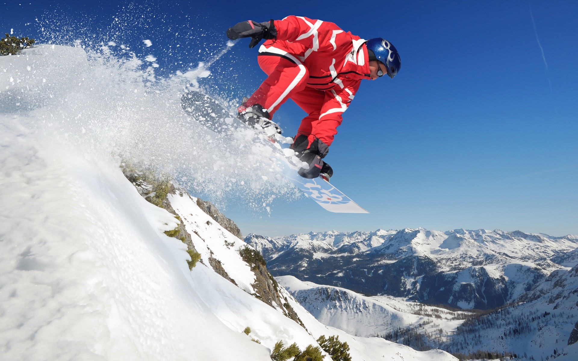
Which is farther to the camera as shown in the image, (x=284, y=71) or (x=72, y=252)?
(x=284, y=71)

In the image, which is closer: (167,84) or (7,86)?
(7,86)

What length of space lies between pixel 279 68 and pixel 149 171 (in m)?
4.97

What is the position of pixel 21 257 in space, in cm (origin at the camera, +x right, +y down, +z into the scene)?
(-138, 40, 142)

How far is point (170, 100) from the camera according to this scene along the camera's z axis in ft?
19.2

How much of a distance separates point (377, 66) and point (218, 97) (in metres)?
3.11

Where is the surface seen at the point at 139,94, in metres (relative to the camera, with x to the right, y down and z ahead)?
(-3.22, -1.85, 5.90)

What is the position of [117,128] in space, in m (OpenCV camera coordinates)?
(-3.26, -1.00, 5.20)

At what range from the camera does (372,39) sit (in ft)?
15.5

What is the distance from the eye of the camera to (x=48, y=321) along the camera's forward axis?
1.26 metres

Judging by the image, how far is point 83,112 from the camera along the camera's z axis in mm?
4090

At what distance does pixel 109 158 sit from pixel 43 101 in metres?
1.09

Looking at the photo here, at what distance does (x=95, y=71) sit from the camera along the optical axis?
5332mm

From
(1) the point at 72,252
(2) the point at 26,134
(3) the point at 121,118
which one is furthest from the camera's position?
(3) the point at 121,118

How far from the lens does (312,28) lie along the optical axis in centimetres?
395

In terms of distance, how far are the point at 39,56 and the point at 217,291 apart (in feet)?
18.6

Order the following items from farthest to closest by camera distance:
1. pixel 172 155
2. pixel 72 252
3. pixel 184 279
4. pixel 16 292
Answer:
1. pixel 172 155
2. pixel 184 279
3. pixel 72 252
4. pixel 16 292

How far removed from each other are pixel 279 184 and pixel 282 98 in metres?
2.09

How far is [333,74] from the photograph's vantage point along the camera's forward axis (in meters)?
4.41

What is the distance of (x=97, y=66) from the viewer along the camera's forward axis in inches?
215

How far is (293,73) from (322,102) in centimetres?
99

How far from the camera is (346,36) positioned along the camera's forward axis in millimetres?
4297

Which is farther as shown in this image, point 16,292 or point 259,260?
point 259,260
